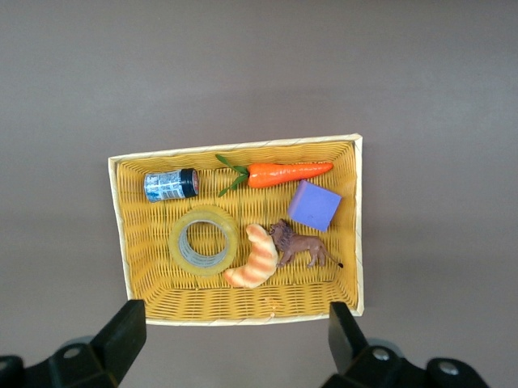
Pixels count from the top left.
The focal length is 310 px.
Q: Work out how far the gripper fingertips are from the yellow basket seen at (179, 298).
A: 430 millimeters
Q: I'd like the distance from the camera to the tape seen at (198, 264).
A: 522 millimeters
Q: How far must I translate sideways so my jaws align with the tape seen at (198, 264)?
A: left: 90 millimeters
